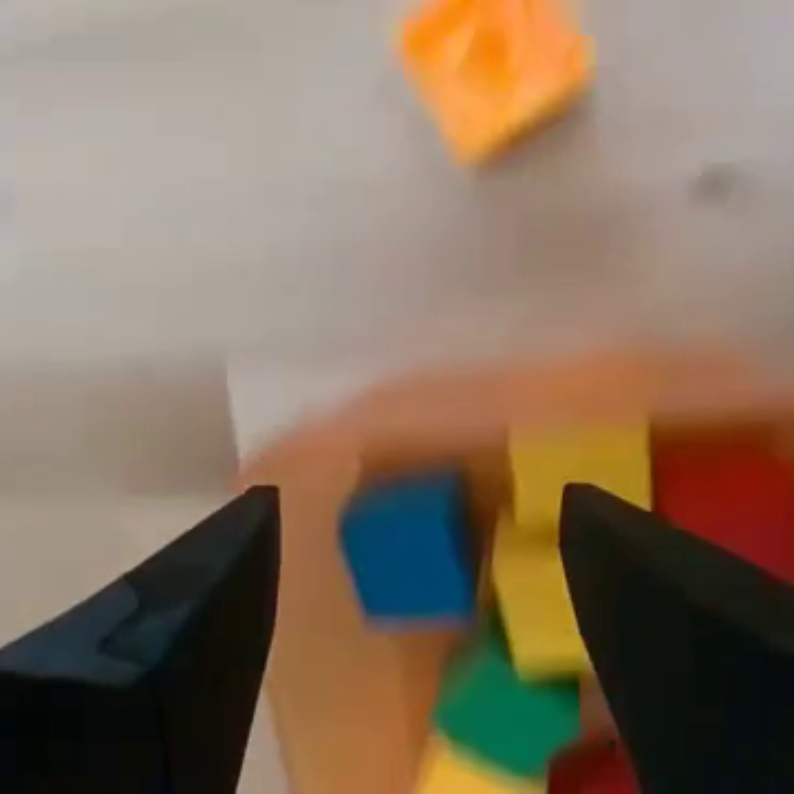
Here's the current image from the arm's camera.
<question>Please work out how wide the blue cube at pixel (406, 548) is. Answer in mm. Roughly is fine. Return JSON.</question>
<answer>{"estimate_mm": 33}</answer>
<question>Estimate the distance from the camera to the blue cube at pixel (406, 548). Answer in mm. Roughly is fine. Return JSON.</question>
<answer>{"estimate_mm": 175}</answer>
